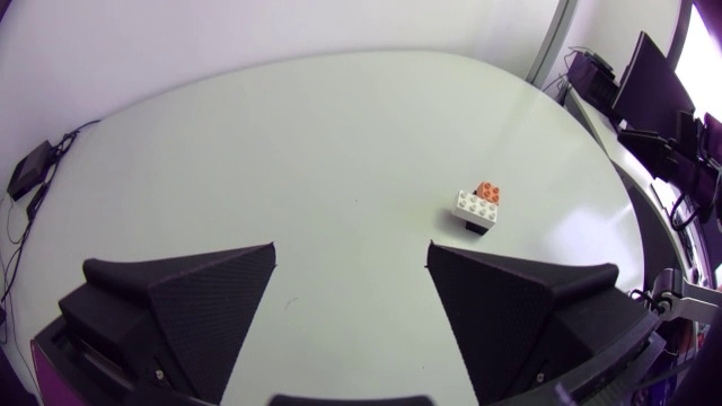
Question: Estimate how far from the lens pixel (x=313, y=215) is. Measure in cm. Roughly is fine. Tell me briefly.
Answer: Roughly 33 cm.

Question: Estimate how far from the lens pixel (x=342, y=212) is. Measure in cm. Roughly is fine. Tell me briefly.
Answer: Roughly 34 cm.

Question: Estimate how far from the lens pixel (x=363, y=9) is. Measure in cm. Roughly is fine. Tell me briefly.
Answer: Roughly 57 cm.

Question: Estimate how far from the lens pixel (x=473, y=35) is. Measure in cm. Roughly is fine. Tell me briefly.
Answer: Roughly 76 cm.

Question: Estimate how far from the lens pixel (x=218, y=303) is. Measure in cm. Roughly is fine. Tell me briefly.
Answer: Roughly 6 cm.

